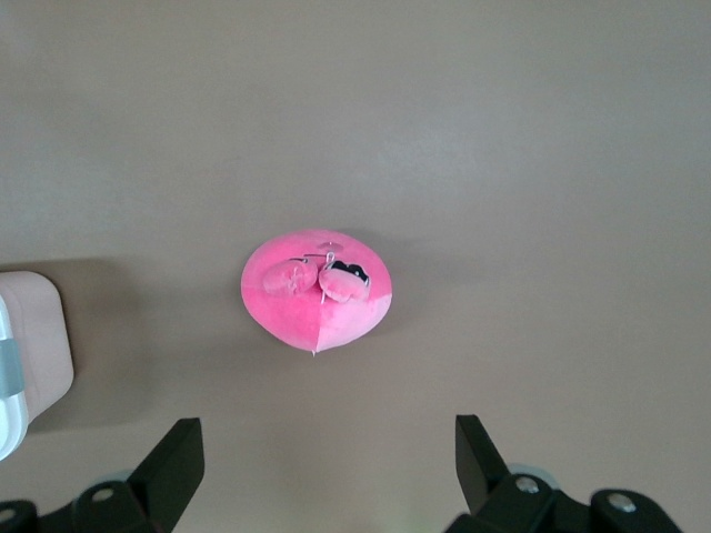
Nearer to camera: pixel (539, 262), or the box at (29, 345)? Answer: The box at (29, 345).
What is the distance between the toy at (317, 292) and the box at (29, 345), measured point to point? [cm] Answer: 37 centimeters.
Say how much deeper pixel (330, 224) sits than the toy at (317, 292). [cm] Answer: 14 centimeters.
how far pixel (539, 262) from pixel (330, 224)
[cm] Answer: 31 centimeters.
